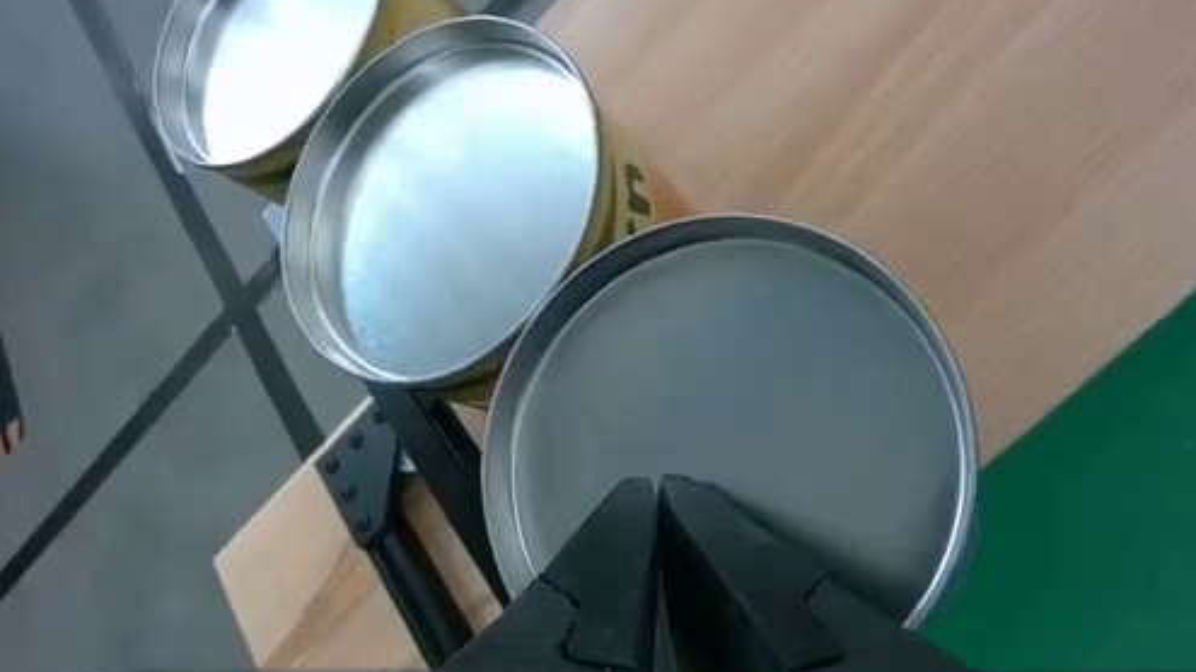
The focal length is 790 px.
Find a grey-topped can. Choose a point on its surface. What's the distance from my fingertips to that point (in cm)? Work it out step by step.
Where the fingertips would meet: at (659, 512), depth ≈ 11.0 cm
Grey-topped can: at (733, 358), depth ≈ 10.9 cm
Ahead = object depth - fingertip depth = 10.9 - 11.0 = -0.1 cm
Right of the fingertips ≈ 1.0 cm
Down from the fingertips ≈ -2.1 cm
Distance = √(ahead² + right² + down²) = √((-0.1)² + 1.0² + (-2.1)²) = 2.3 cm
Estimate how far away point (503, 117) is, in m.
0.131
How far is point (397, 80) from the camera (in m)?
0.143
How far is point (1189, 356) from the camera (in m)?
0.283
